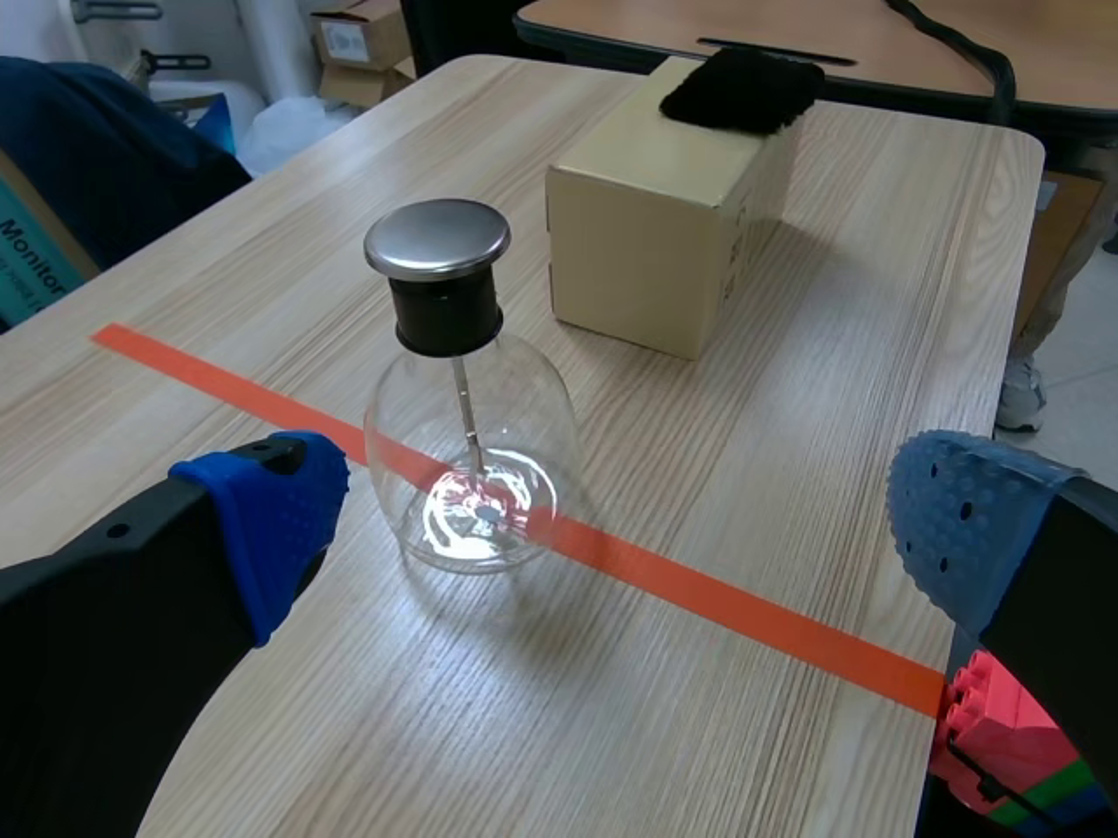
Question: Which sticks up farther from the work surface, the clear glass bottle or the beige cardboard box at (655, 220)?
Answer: the clear glass bottle

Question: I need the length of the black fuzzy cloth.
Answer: 7.8 centimeters

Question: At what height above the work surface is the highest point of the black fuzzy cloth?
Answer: 12.3 centimeters

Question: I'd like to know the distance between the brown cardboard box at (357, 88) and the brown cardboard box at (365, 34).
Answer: 15.3 centimeters

